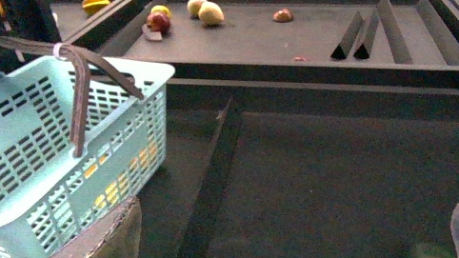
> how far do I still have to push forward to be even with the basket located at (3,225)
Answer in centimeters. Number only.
20.1
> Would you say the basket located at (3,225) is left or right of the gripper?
left
